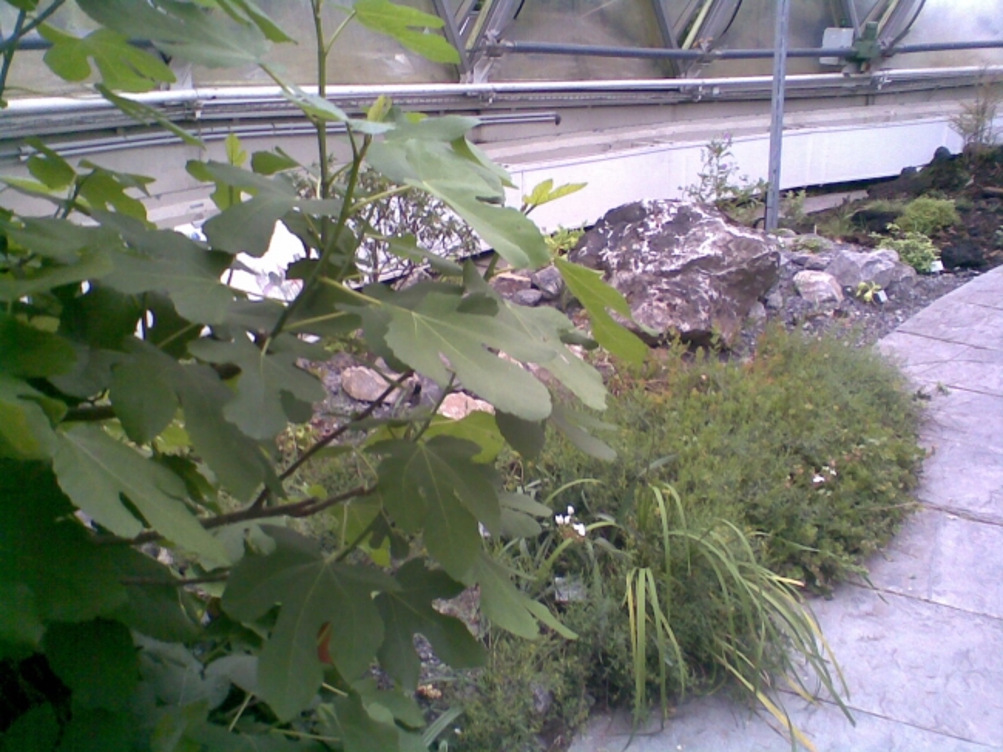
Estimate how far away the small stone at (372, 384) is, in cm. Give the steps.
Edges: (340, 376), (396, 395)
True size ~ 33.2 cm
Apparent size = sqrt((396 - 340)**2 + (395 - 376)**2) = 59 px
Focal length ~ 780 px
Distance = focal length * true size / apparent size = 780 * 33.2 / 59 = 438.9 cm
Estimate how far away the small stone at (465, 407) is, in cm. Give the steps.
Edges: (445, 396), (491, 414)
True size ~ 25.6 cm
Apparent size = sqrt((491 - 445)**2 + (414 - 396)**2) = 49 px
Distance = focal length * true size / apparent size = 780 * 25.6 / 49 = 407.5 cm
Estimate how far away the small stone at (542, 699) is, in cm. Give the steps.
Edges: (539, 683), (542, 715)
True size ~ 10.0 cm
Apparent size = sqrt((542 - 539)**2 + (715 - 683)**2) = 32 px
Distance = focal length * true size / apparent size = 780 * 10.0 / 32 = 243.8 cm
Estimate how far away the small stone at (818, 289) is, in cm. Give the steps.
Edges: (794, 287), (841, 287)
True size ~ 36.8 cm
Apparent size = 841 - 794 = 47 px
Distance = focal length * true size / apparent size = 780 * 36.8 / 47 = 610.7 cm
